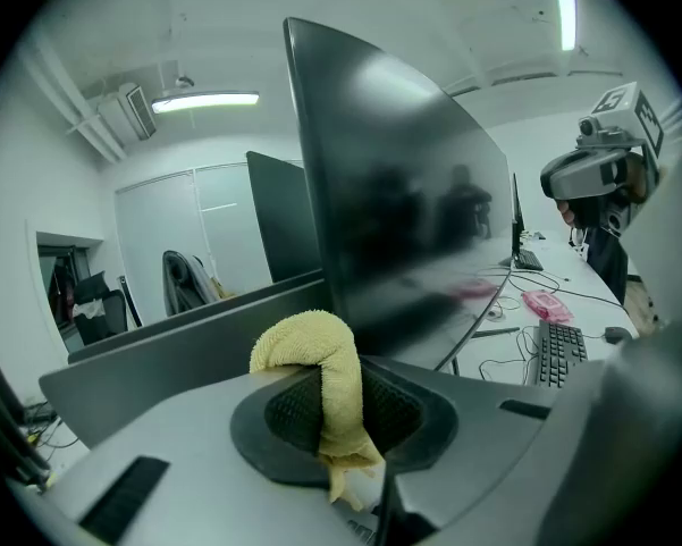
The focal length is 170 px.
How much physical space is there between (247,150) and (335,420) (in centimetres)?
301.3

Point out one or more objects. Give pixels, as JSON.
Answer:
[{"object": "screen", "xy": [412, 202]}, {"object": "cloth", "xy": [325, 374]}]

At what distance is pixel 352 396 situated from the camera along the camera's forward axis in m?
0.089

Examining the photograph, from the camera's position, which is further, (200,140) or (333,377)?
(200,140)

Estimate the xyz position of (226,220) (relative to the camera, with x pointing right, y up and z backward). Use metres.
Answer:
(-1.538, 0.712, -1.985)

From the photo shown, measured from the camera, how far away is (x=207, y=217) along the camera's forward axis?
1.833 m

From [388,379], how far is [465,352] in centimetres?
36.3

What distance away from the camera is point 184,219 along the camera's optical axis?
166.5 cm

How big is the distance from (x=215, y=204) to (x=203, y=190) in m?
0.264

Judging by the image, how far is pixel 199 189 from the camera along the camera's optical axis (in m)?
1.717

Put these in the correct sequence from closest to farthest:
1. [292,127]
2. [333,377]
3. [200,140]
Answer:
1. [333,377]
2. [200,140]
3. [292,127]

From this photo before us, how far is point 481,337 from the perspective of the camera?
33.7 cm

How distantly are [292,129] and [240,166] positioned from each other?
1120 millimetres

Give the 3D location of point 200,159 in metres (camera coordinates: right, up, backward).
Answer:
(-1.885, 1.556, -1.647)

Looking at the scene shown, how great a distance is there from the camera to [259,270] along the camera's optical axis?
91.12 inches

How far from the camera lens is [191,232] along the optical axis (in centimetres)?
173.8

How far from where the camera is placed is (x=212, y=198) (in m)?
1.841

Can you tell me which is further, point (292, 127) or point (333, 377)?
point (292, 127)
